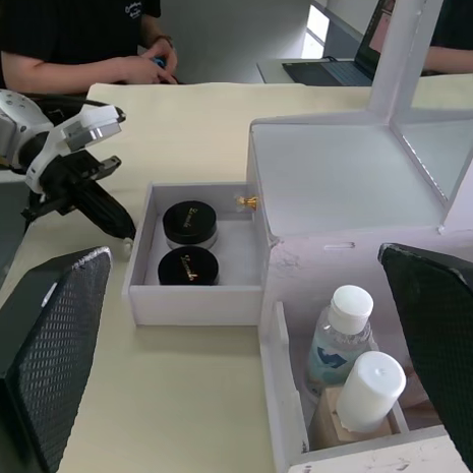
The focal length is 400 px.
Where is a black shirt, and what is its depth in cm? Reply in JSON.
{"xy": [65, 24], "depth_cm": 95.0}
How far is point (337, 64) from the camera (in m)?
1.164
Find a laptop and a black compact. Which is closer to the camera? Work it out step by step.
Laptop: pixel (326, 73), depth ~ 111.9 cm
Black compact: pixel (190, 264), depth ~ 34.9 cm
Compare the depths: 34.9 < 111.9
Answer: black compact
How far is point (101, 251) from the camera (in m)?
0.092
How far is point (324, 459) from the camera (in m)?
0.204
